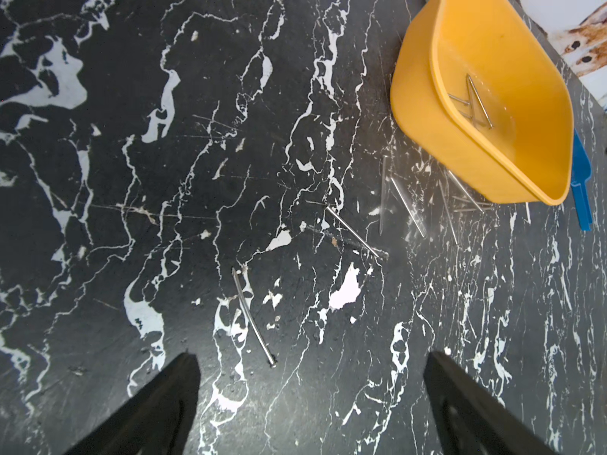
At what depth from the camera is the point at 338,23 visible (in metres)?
0.24

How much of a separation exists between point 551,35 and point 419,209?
1.593 ft

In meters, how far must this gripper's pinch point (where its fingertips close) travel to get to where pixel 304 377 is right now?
0.12

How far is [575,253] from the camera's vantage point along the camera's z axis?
1.355ft

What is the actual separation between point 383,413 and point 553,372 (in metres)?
0.32

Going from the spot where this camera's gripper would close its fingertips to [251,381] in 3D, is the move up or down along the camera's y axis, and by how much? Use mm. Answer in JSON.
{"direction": "down", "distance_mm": 53}

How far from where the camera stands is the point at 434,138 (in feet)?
0.79

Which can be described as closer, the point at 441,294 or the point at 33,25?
the point at 33,25

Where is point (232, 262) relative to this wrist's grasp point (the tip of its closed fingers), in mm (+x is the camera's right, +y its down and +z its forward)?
(-54, -25, 87)

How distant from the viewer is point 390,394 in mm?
234

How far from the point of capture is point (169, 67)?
0.576 feet

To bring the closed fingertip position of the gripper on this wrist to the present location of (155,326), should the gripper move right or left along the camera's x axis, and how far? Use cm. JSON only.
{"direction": "left", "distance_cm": 9.5}

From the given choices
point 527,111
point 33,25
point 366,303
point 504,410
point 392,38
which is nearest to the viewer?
point 504,410

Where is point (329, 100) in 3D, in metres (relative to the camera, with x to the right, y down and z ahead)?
(0.024, -0.108, 0.227)

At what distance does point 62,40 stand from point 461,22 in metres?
0.35

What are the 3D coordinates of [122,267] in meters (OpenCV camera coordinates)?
(-0.108, 0.023, 0.158)

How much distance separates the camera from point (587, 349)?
404 mm

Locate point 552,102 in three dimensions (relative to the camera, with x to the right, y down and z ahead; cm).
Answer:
(31.3, -14.7, 30.2)

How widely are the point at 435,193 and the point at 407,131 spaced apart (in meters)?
0.07

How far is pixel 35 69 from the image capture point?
14.7 centimetres

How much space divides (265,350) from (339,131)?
18.2 cm

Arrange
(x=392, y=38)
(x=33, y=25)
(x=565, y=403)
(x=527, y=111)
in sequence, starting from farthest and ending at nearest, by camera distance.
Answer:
1. (x=565, y=403)
2. (x=527, y=111)
3. (x=392, y=38)
4. (x=33, y=25)

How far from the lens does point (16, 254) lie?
0.14 m

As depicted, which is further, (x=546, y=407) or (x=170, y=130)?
(x=546, y=407)

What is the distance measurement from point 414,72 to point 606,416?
62.5 centimetres

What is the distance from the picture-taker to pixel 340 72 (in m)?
0.23
